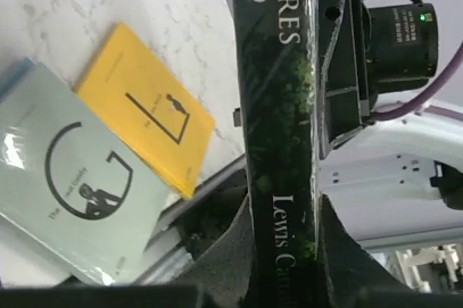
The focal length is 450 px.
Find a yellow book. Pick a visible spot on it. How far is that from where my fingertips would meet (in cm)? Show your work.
Where the fingertips would meet: at (289, 192), depth: about 14.9 cm
Yellow book: at (132, 92), depth: about 57.9 cm
Forward = object depth - fingertip depth = 57.9 - 14.9 = 43.0 cm
Right of the fingertips: about -20.9 cm
Down from the fingertips: about -7.6 cm
Total distance = sqrt(forward^2 + right^2 + down^2) = sqrt(43.0^2 + (-20.9)^2 + (-7.6)^2) = 48.4 cm
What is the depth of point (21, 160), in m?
0.409
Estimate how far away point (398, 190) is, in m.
0.592
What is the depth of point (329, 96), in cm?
23.8
